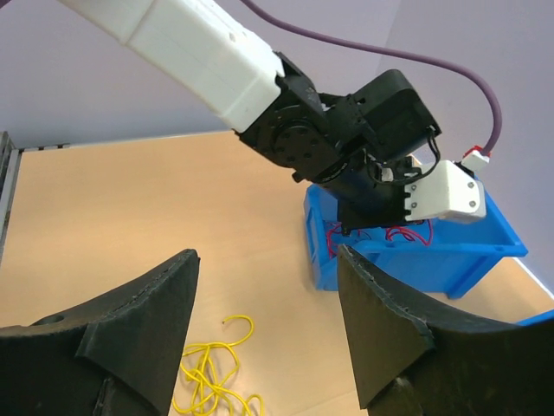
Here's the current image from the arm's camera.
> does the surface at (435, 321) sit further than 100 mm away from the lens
No
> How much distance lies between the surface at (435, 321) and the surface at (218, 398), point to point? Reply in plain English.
Between the surface at (435, 321) and the surface at (218, 398), the distance is 334 mm.
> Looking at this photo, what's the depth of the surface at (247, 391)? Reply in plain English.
The surface at (247, 391) is at a depth of 353 mm.
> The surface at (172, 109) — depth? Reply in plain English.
The depth of the surface at (172, 109) is 655 mm.
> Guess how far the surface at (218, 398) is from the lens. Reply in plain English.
The depth of the surface at (218, 398) is 343 mm.
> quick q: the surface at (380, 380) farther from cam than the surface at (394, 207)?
No
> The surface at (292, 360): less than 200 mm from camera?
No
